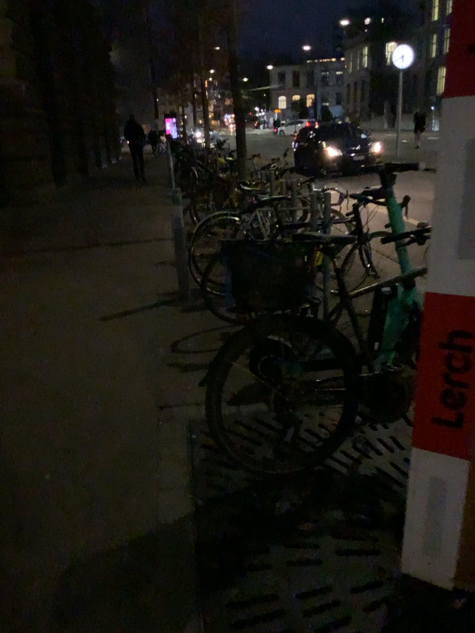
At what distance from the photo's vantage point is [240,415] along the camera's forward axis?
8.56 ft

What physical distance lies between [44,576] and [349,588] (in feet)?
3.34

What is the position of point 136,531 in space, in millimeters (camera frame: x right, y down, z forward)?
(-377, 834, 1965)

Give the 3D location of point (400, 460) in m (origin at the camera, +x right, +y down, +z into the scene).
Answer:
(0.74, 0.68, 2.37)

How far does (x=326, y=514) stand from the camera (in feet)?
6.73

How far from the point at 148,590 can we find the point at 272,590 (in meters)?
0.40

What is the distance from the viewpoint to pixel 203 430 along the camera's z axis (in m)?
2.62

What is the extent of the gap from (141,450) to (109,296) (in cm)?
238

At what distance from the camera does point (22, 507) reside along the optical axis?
2.09m

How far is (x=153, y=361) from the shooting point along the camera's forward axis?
3371 mm

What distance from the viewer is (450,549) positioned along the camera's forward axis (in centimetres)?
167

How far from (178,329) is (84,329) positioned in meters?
0.72

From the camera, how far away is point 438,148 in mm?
1339

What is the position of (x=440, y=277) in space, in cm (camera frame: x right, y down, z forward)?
(56, -9, 143)

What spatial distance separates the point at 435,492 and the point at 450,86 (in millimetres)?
1179

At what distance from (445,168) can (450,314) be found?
0.39 m

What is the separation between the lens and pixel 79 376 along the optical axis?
10.5 ft

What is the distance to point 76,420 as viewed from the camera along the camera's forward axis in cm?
272
